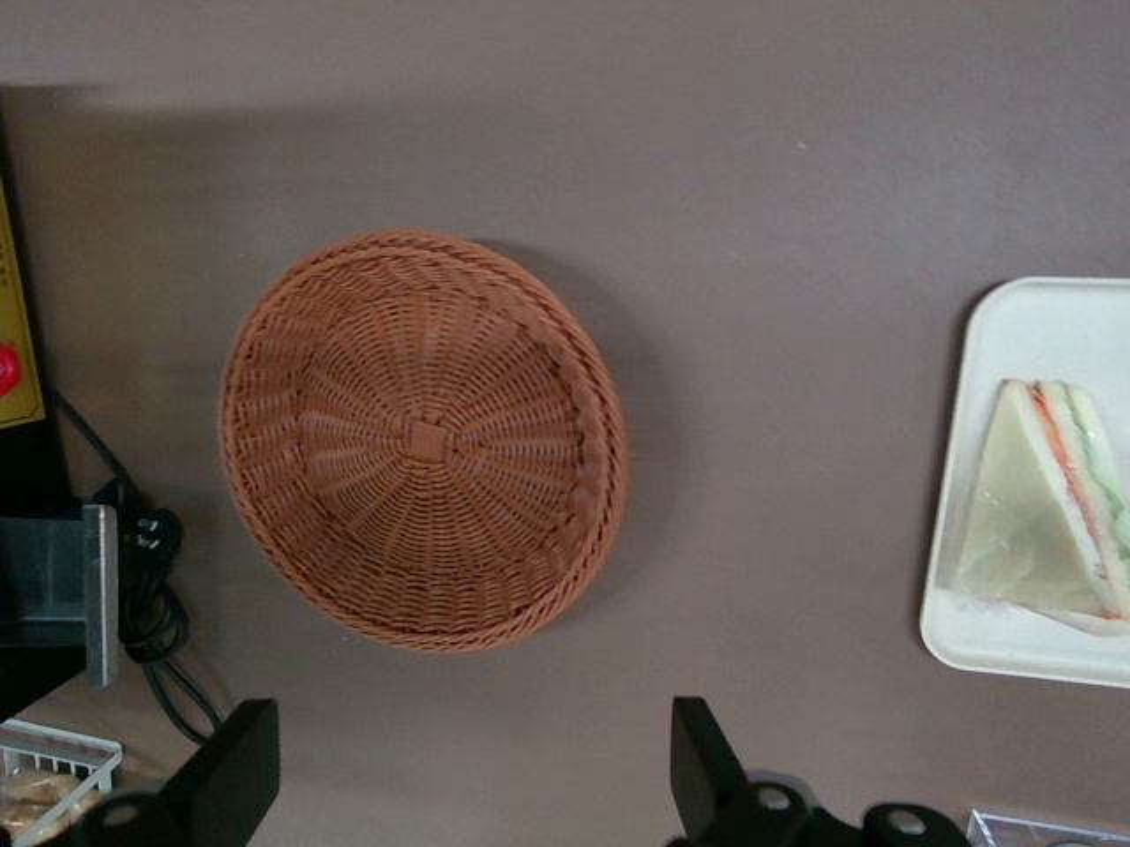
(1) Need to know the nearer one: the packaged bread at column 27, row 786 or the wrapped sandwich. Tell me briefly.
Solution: The wrapped sandwich.
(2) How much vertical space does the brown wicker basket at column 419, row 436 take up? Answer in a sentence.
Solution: It's 6 centimetres tall.
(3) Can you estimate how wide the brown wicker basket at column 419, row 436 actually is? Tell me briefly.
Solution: 29 centimetres
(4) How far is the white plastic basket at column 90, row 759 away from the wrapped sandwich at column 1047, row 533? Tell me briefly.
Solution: About 82 centimetres apart.
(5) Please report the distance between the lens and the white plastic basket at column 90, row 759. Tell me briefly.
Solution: 64 centimetres.
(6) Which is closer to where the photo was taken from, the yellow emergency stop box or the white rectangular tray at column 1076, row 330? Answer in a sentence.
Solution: That's the white rectangular tray.
